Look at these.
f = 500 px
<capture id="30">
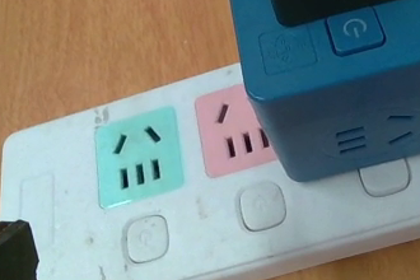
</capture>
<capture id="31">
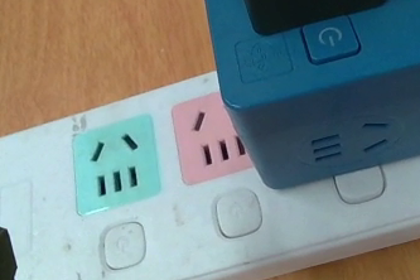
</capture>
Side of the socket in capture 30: left.
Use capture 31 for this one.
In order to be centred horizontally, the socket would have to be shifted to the right.
